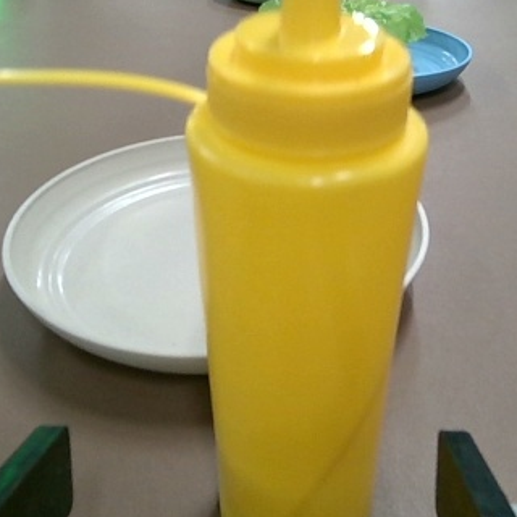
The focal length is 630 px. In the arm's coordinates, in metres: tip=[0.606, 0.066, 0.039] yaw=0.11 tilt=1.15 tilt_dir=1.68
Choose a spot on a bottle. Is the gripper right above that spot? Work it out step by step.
Bottle: at (304, 244)
Where the gripper would land: (260, 443)
Gap right in the image ≈ 0.011 m
Gap up in the image ≈ -0.018 m (measured parallel to the ground, though from here the point appears above the landing spot)
Image right, in the arm's axes = (cos(yaw), sin(yaw)) = (cos(0.11), sin(0.11)) = (0.994, 0.110)
Image up, in the arm's axes = (-sin(yaw), cos(yaw)) = (-0.110, 0.994)
Move = gap right × image right + gap up × image up = 0.011 × (0.994, 0.110) + (-0.018) × (-0.110, 0.994) = (0.013, -0.017) m
Target = tip + move = (0.606, 0.066) + (0.013, -0.017) = (0.619, 0.049) m
Length of the move = √(0.013² + (-0.017)²) = 0.021 m
Lined up (within 0.02 m)? 0.021 ≥ 0.02, so no
